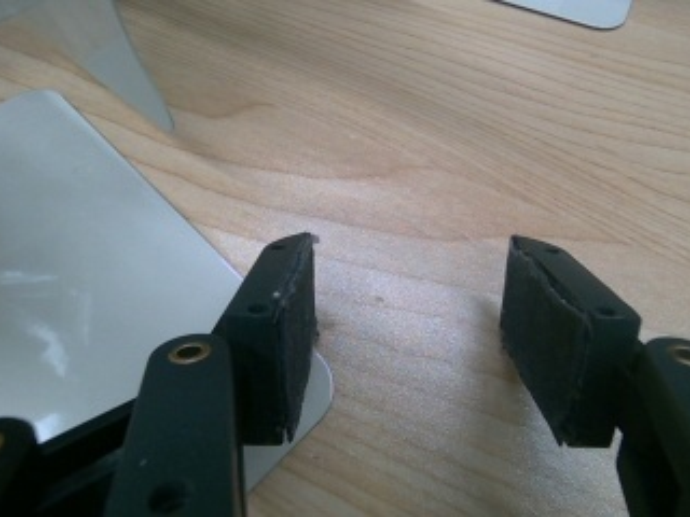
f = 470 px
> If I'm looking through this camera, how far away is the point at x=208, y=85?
0.152 meters
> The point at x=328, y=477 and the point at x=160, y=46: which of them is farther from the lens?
the point at x=160, y=46
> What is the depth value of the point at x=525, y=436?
0.095 meters
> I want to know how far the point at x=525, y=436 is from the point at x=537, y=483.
0.009 meters
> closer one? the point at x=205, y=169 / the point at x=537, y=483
the point at x=537, y=483
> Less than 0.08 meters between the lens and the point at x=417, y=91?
no
